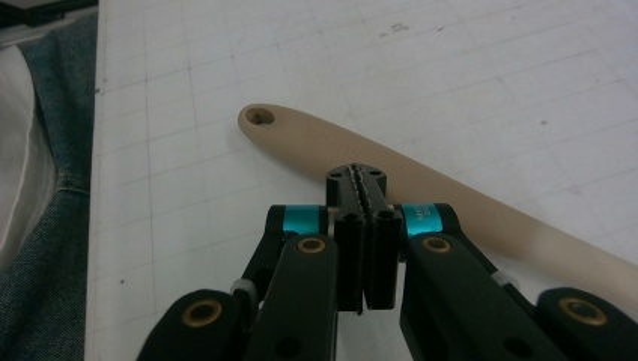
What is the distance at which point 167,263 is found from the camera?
0.423 ft

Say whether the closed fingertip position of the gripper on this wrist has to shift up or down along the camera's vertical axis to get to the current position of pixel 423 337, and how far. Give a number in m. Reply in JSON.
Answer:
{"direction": "down", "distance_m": 0.026}

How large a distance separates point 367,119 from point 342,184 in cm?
6.4

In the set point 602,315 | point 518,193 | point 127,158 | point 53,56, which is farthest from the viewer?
point 53,56

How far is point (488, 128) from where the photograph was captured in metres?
0.141

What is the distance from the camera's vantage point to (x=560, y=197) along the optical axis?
125mm

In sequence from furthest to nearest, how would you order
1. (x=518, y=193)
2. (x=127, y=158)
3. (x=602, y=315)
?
1. (x=127, y=158)
2. (x=518, y=193)
3. (x=602, y=315)

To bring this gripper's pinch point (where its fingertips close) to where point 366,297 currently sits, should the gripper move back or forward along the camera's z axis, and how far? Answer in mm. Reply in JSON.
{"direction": "back", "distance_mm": 31}

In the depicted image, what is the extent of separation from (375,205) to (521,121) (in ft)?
0.331

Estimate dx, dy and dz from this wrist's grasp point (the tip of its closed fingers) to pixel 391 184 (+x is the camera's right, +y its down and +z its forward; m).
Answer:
(0.017, -0.005, 0.005)

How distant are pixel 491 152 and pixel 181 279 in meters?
0.135

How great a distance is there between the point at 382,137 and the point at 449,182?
4.0cm

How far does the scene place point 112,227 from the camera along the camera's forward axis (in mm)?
138

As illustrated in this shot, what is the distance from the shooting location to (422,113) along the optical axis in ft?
0.484

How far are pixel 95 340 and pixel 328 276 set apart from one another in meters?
0.110

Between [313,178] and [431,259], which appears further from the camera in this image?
[313,178]

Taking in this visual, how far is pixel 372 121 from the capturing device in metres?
0.148

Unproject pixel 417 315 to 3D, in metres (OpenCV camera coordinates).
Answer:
(0.021, 0.028, 0.069)

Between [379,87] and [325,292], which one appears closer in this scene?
[325,292]

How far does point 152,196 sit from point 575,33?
21.4 centimetres

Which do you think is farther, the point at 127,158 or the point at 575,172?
the point at 127,158

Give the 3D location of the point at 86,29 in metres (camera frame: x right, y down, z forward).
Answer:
(-0.212, -0.138, 0.296)

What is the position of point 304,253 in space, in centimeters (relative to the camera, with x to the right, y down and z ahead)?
(-0.3, 1.5, 6.7)

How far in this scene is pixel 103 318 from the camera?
122 millimetres

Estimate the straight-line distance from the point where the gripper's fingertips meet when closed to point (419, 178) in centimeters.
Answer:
2.8

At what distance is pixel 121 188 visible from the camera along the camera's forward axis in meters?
0.146

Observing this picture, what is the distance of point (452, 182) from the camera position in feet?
0.373
